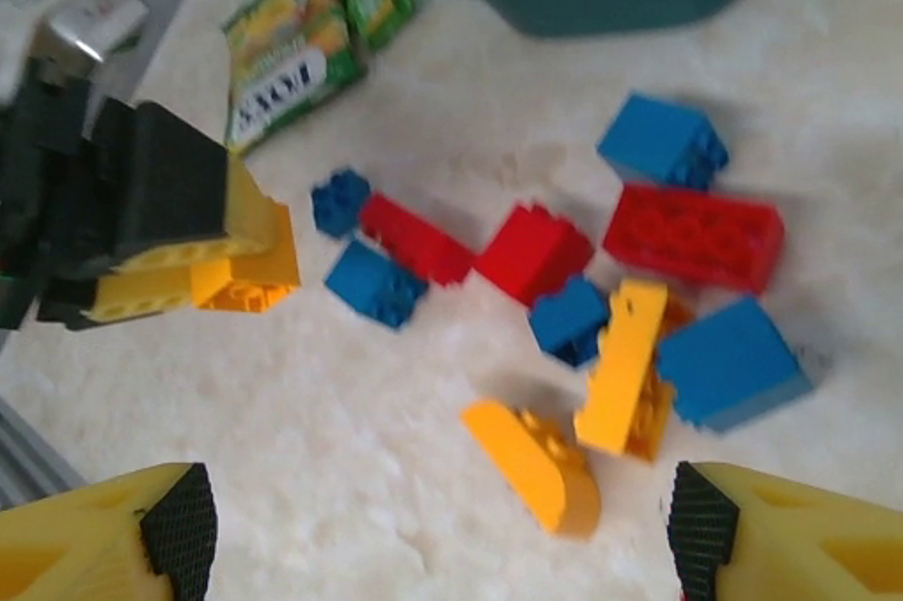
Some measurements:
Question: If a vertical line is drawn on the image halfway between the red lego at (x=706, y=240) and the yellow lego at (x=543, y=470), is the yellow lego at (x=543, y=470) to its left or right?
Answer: left

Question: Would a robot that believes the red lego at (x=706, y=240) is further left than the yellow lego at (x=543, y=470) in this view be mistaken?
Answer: yes

